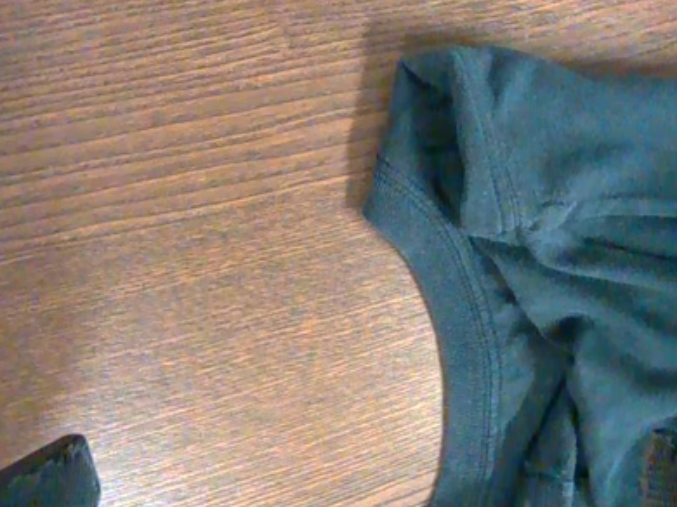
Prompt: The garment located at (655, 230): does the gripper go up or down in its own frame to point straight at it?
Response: In the gripper frame, pointing straight at the garment located at (655, 230) requires the gripper to move down.

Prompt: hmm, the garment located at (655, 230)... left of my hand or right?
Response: Compared with the jaws, the garment located at (655, 230) is off to the right.

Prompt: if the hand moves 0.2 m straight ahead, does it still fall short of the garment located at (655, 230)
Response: no

